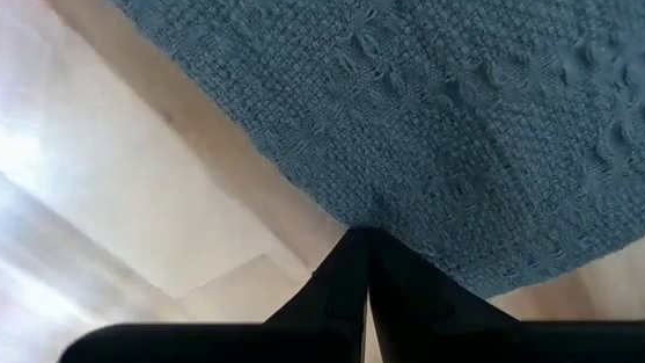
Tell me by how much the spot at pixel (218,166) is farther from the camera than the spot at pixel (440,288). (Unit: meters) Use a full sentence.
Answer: Along the depth axis, the spot at pixel (218,166) lies beyond the spot at pixel (440,288) by 0.026 m.
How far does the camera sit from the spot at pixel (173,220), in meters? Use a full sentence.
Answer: In this image, the depth of the spot at pixel (173,220) is roughly 0.102 m.
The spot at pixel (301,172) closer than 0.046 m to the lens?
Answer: no
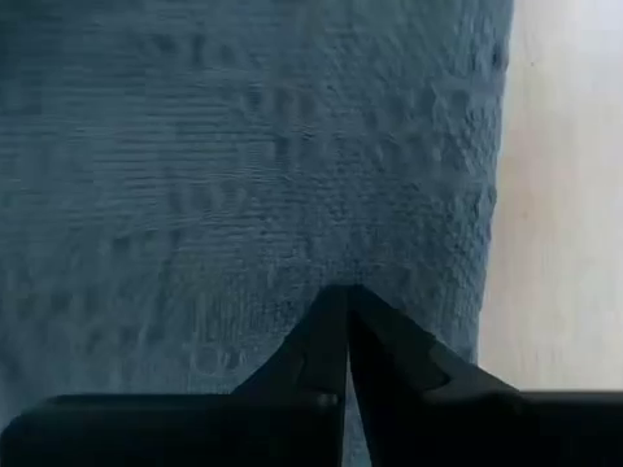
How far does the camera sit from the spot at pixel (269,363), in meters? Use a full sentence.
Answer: In this image, the depth of the spot at pixel (269,363) is roughly 0.065 m.
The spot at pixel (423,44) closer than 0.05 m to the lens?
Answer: no
